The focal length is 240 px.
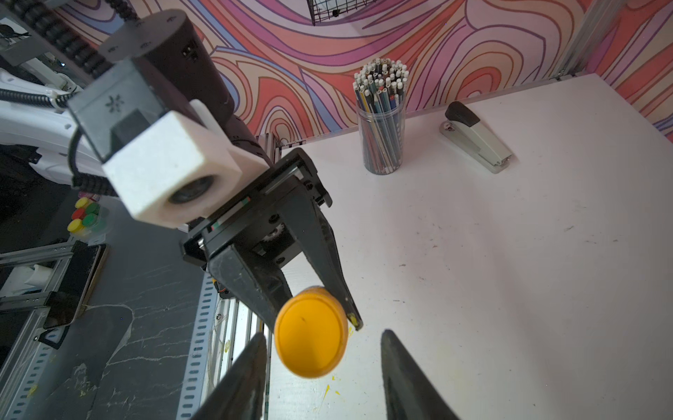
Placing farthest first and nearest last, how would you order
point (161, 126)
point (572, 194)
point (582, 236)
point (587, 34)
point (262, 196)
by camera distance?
1. point (587, 34)
2. point (572, 194)
3. point (582, 236)
4. point (262, 196)
5. point (161, 126)

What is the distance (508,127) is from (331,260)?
545 millimetres

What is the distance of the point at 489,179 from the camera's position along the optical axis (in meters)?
0.441

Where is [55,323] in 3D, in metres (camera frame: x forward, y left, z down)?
(0.507, 0.581, 0.230)

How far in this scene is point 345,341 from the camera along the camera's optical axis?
10.4 cm

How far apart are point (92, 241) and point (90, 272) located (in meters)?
0.098

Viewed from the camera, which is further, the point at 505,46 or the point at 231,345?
the point at 505,46

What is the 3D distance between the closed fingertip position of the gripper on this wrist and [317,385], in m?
0.320

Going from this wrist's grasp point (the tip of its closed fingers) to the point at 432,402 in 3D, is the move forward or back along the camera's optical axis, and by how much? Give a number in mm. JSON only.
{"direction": "back", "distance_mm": 35}

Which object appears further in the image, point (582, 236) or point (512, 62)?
point (512, 62)

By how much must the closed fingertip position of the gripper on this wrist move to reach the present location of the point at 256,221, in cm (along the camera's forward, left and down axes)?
(5.1, 4.3, -4.4)

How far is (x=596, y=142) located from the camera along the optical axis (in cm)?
42.6

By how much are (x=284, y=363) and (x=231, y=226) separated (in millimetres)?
80

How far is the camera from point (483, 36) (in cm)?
49.8

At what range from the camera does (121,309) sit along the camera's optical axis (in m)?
0.495

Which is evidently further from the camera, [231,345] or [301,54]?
[301,54]

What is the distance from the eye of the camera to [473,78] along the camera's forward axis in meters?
0.567

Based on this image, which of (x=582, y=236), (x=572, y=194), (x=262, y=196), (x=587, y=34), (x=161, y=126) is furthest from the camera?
(x=587, y=34)

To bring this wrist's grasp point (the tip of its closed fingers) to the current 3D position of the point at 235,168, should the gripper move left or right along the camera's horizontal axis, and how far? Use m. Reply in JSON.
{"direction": "left", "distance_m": 0.038}

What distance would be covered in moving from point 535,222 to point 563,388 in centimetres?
21.6

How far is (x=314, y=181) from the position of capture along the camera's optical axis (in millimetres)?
169

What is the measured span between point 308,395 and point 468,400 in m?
0.216

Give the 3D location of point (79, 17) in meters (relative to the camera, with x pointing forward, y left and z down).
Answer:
(0.461, 0.482, -0.352)

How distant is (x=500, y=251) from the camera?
37.7 cm

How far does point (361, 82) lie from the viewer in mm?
376

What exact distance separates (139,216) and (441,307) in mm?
395

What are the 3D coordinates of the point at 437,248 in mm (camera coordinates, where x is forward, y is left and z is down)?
(402, -193, 62)
